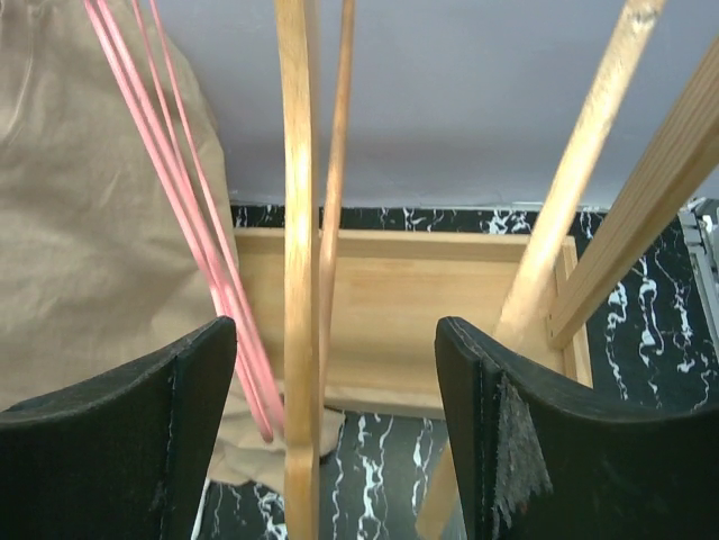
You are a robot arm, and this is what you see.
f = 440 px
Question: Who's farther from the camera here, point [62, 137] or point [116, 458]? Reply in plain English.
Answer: Point [62, 137] is the farther one.

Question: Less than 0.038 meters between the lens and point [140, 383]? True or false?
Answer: false

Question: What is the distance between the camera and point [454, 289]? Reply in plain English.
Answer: About 0.608 meters.

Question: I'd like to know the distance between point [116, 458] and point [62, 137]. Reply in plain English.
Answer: That's roughly 0.390 meters.

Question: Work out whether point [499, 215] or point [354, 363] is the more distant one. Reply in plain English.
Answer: That would be point [499, 215].

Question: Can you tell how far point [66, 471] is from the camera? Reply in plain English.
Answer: Estimated at 0.060 meters.

